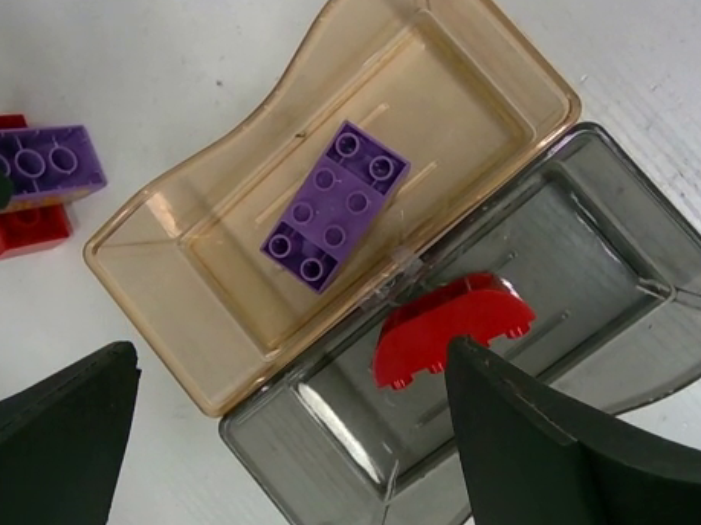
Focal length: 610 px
Determine whether the tan tray at (411, 57) is narrower than 0.17 meters.
yes
Is the tan tray at (411, 57) or the purple lego at (358, 174) the larger object?
the tan tray
How much distance lies between the red arched lego at (477, 307) and the grey tray at (639, 307), point to point?
0.071 meters
To pick up the purple lego at (358, 174), how wide is it across?
0.031 meters
Depth of the purple lego at (358, 174) from the viewer?
0.236 meters
